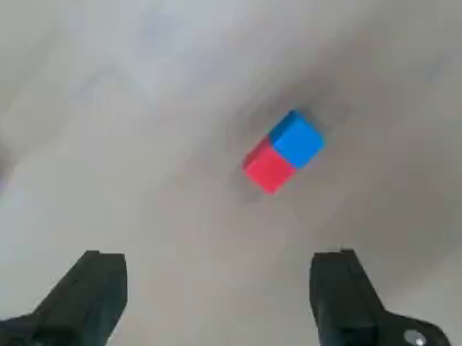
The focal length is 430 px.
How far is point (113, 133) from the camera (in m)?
0.414
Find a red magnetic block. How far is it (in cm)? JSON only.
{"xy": [265, 165], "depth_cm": 39.1}
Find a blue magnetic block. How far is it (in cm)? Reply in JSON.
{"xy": [295, 137], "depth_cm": 38.5}
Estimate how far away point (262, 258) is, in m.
0.451
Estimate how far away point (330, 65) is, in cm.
39.9
